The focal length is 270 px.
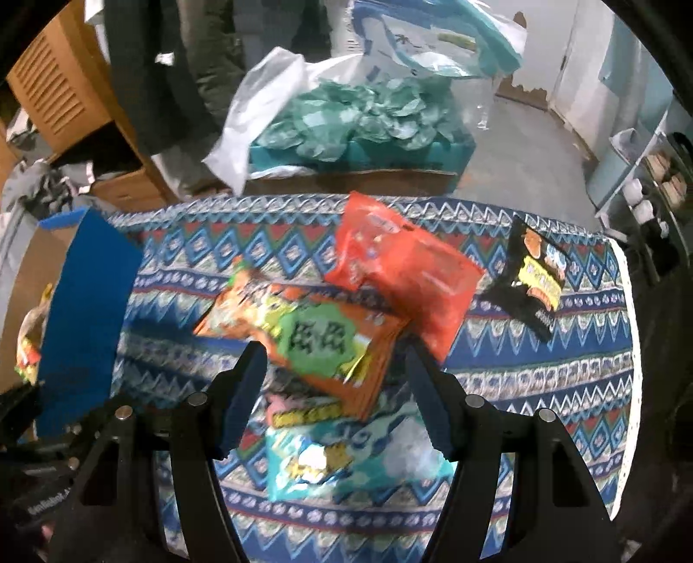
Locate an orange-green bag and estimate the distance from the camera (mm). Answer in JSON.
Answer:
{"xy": [312, 334], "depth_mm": 192}

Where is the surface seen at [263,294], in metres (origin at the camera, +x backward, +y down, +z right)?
(-0.197, 0.011, -0.054)

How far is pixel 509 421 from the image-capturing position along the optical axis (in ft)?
0.214

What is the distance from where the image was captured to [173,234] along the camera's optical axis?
10.54 inches

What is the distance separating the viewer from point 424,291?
0.692 ft

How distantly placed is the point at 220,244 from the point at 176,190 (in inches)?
21.34

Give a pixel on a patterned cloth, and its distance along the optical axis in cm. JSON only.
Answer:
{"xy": [542, 373], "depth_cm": 19.7}

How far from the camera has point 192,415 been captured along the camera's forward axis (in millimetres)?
65

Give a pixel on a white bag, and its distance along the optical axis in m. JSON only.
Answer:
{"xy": [256, 108], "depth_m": 0.336}

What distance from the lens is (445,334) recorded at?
0.688 feet

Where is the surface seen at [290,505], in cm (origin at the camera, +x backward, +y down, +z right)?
(-16.8, 19.5, -3.9)

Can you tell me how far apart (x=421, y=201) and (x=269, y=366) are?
0.726 ft

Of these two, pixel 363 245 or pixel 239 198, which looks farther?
pixel 239 198

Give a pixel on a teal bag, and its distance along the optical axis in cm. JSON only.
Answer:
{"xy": [347, 455], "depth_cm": 17.6}

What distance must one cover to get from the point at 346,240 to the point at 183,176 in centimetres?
63.5

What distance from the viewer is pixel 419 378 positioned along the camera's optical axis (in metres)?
0.097

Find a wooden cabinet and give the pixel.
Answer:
(56, 91)

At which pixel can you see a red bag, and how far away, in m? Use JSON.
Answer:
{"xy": [407, 273], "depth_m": 0.212}

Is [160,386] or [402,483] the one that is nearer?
[402,483]

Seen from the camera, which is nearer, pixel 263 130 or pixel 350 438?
pixel 350 438

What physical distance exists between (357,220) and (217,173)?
33.0 centimetres

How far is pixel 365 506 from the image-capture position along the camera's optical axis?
166mm

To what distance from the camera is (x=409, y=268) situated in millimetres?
214
